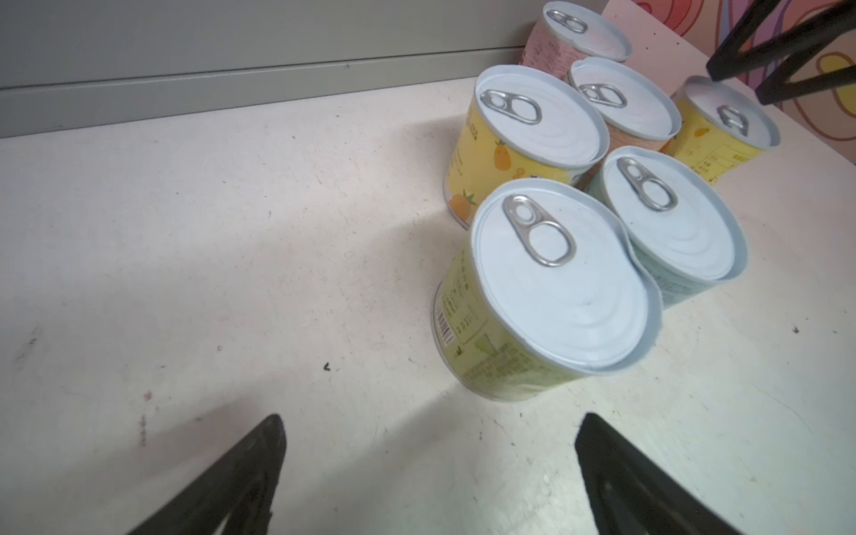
Q1. What is the lateral distance, with direction, from the gripper tips to the pink can at x=572, y=34?
A1. Should be 0.108m right.

Q2. Forward gap along the gripper's pointing direction between gripper tips and the pink can at x=572, y=34?
A2. 0.205m forward.

Q3. Which way, up or down in the wrist camera picture, should the jaws move so they point straight at the pink can at x=572, y=34?
A3. I'd say up.

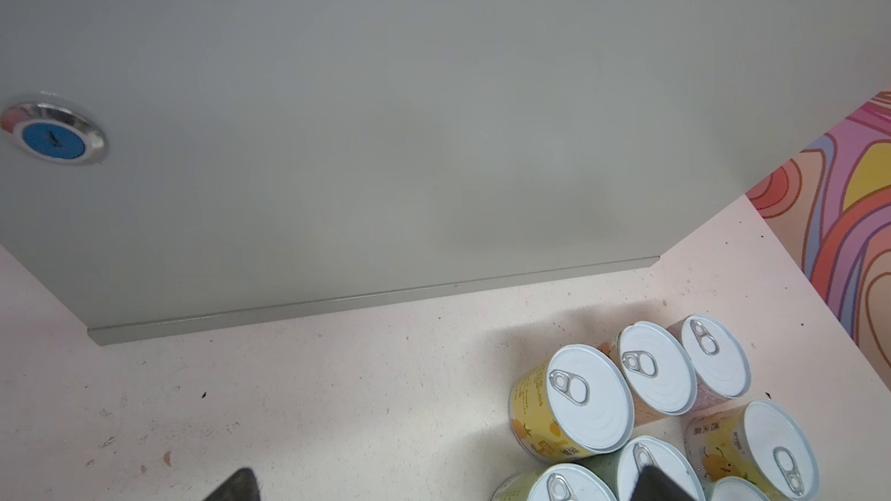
Q4. What is the lateral distance, with direction, from the gripper tips to the round blue lock at x=48, y=139?
A4. Should be 0.137m left.

Q5. Forward gap along the gripper's pointing direction between gripper tips and the pink-labelled can at x=714, y=348?
A5. 0.226m forward.

Q6. Which way, up or down in the wrist camera picture, should the jaws move so they point straight at the round blue lock at x=48, y=139?
A6. I'd say up.

